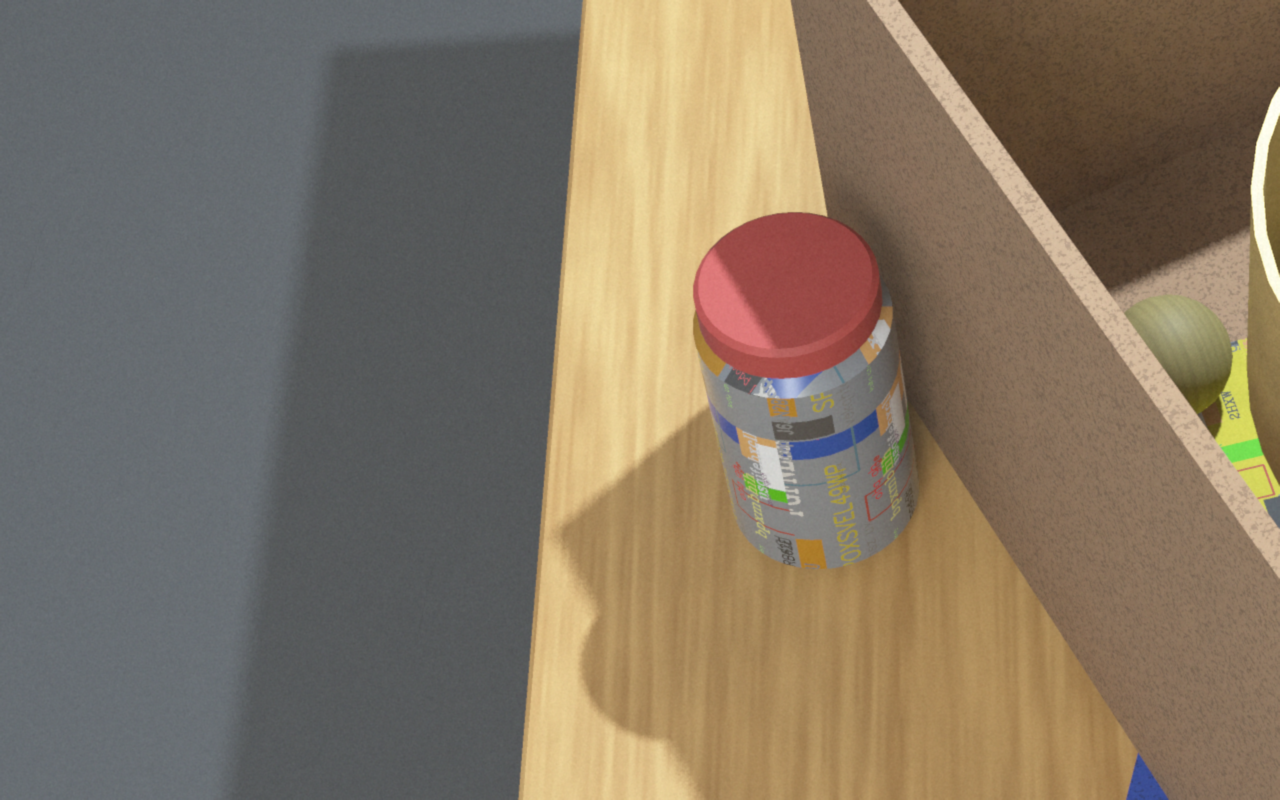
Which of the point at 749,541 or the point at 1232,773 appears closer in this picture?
the point at 1232,773

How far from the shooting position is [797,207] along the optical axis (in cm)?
129.1

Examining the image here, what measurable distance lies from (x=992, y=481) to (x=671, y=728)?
13.6 cm

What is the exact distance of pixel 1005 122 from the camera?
1.217 m

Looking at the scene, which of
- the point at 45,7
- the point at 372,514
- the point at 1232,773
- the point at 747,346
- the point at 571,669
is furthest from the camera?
the point at 45,7

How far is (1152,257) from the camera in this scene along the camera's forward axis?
1246 mm

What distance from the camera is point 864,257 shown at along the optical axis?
1111 mm

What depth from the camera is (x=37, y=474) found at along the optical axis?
2.266m

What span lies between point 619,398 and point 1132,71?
217mm

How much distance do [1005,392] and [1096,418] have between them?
91 millimetres

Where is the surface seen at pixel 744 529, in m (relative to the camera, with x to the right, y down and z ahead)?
(0.036, 0.045, 1.191)

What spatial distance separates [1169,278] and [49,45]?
142.7cm

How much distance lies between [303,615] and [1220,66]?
1042mm

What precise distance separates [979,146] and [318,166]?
143.0 centimetres

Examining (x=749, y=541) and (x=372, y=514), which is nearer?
(x=749, y=541)

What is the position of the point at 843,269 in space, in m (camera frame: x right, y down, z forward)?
(0.065, -0.042, 1.110)

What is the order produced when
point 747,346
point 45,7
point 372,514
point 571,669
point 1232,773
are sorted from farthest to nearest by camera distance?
point 45,7
point 372,514
point 571,669
point 747,346
point 1232,773

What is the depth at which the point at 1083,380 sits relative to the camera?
0.997m

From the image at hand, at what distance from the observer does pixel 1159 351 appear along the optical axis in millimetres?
1153

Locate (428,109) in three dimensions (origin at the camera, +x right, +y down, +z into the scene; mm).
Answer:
(-147, -203, 2411)

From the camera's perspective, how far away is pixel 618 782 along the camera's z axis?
1.151 meters

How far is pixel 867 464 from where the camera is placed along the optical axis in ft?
3.756

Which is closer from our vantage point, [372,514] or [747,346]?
[747,346]
